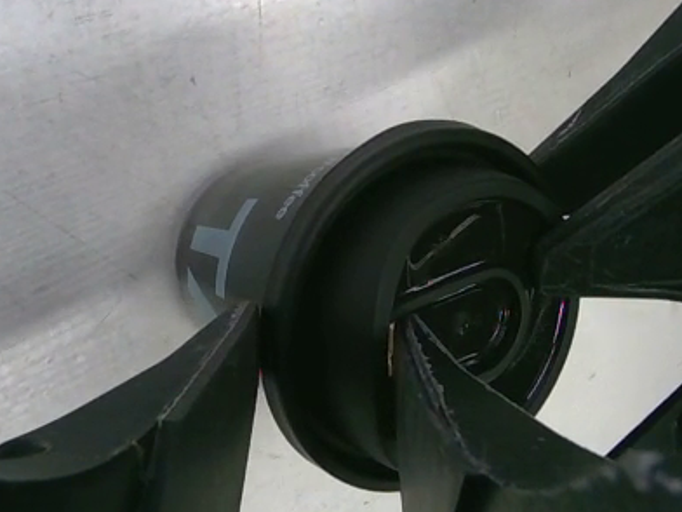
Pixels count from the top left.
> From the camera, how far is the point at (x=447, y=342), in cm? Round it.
16 cm or so.
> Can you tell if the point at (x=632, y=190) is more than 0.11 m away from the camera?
yes
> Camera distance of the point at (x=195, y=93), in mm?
It's about 221 mm away.
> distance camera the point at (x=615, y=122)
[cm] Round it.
About 17 cm.
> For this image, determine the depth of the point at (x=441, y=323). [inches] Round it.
The depth is 6 in.
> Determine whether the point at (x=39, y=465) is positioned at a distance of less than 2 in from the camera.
no
